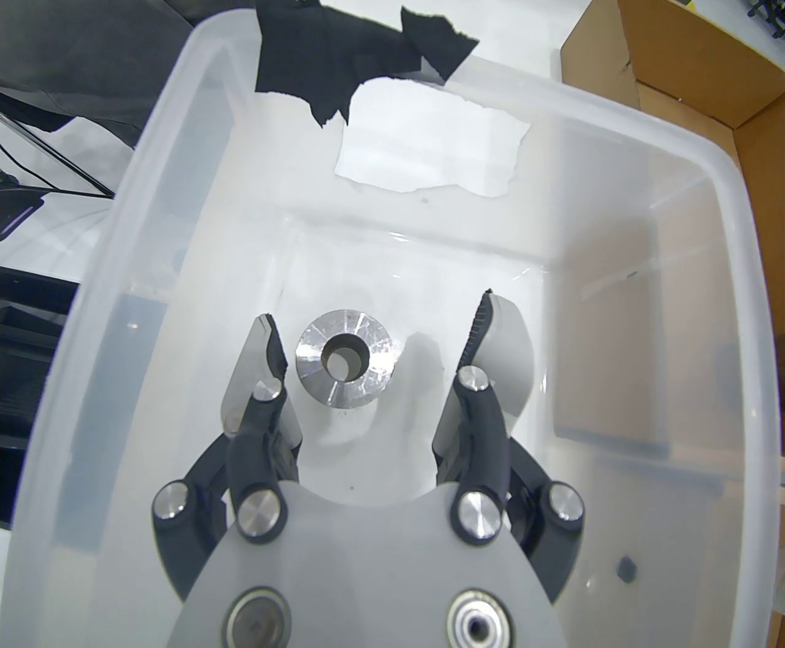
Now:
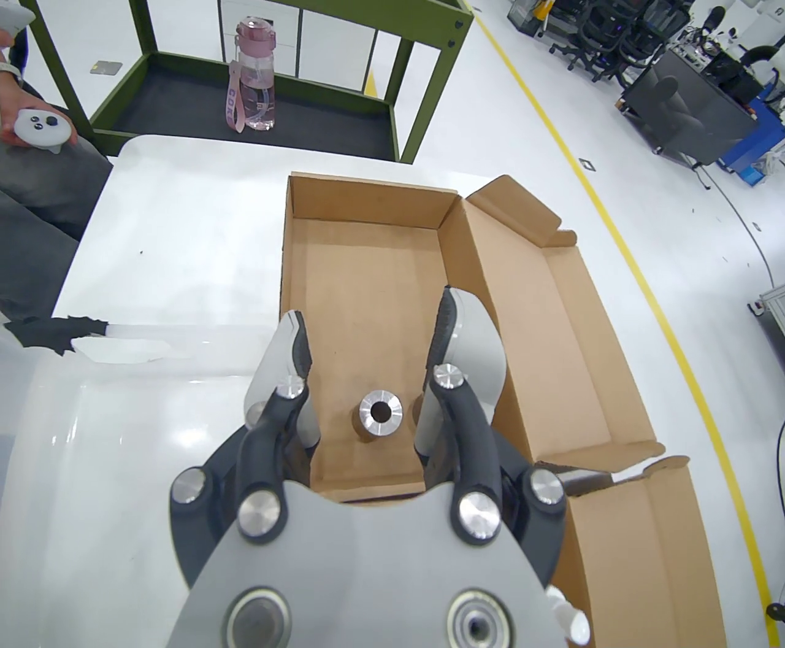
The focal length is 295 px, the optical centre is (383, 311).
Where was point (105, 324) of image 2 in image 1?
[468, 48]
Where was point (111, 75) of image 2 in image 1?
out of view
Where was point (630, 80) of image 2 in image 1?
out of view
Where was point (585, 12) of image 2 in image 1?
out of view
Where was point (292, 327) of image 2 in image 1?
moved
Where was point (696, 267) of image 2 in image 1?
out of view
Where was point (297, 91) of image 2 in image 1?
out of view
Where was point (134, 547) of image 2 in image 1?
[352, 473]
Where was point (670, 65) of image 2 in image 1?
out of view
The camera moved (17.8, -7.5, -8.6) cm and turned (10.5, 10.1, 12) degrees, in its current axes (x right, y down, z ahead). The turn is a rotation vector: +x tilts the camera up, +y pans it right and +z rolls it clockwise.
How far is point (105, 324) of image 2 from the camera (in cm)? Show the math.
Same point in image 1: (468, 48)
Lens distortion: too large to triangulate
Depth by eye ≈ 18.7 cm
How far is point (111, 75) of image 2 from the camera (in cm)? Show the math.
Same point in image 1: out of view, so can't triangulate
Depth by eye ≈ 126.0 cm
